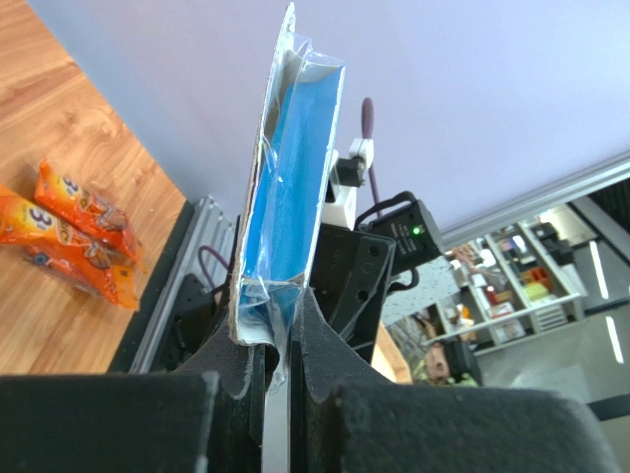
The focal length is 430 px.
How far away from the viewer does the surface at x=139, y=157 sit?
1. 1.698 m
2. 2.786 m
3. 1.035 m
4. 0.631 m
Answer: 4
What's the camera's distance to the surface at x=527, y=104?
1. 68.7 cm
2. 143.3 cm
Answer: 1
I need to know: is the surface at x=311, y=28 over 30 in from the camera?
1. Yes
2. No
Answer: 2
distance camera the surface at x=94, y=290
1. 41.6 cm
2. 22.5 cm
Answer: 1
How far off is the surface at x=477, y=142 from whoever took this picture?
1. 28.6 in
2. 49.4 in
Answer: 1
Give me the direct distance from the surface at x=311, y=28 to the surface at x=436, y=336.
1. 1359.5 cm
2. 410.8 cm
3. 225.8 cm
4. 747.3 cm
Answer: 2
